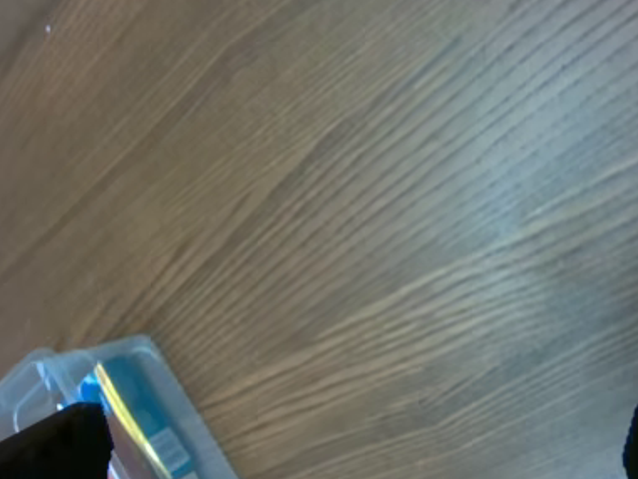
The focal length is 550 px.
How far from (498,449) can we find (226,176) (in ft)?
0.92

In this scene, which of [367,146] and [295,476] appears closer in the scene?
[367,146]

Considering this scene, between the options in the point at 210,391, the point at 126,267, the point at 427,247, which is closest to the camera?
the point at 427,247

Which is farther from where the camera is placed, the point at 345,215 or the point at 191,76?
the point at 191,76

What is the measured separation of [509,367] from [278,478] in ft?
0.69

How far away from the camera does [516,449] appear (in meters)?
0.35

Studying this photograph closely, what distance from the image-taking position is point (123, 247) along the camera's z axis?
1.625 ft

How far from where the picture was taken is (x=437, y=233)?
1.180ft

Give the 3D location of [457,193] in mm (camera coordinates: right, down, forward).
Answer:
(91, -30, 351)

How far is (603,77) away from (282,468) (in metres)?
0.36

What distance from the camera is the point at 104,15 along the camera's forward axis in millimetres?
481

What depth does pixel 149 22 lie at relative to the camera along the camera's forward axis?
1.504 ft

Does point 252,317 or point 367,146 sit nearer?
point 367,146

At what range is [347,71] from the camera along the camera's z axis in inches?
14.95

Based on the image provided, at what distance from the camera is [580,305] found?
0.32m

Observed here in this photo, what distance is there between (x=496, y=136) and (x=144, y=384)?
337 mm

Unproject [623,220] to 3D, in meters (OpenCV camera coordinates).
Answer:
(0.179, -0.011, 0.305)

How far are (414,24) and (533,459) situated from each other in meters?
0.30

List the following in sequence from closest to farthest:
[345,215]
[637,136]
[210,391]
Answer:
[637,136] → [345,215] → [210,391]

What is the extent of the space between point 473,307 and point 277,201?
165 mm

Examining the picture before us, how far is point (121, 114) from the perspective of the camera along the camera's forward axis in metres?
0.48

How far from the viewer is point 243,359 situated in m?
0.44

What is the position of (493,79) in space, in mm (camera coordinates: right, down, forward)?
(110, -101, 334)
